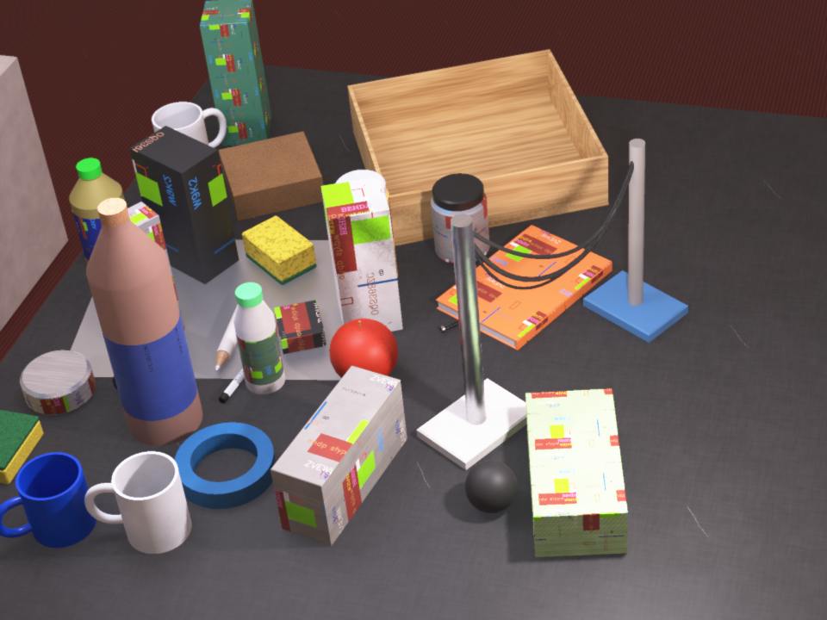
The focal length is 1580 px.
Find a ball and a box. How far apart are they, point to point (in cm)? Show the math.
Ball: pixel (491, 486), depth ~ 166.9 cm
Box: pixel (363, 251), depth ~ 186.2 cm
Gap across the image ~ 29.1 cm
Depth gap = 186.2 - 166.9 = 19.3 cm
Distance = sqrt(gap across the image**2 + depth gap**2) = sqrt(29.1**2 + 19.3**2) = 34.9 cm
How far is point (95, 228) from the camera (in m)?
2.036
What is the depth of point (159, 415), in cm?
179.7
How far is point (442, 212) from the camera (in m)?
1.989
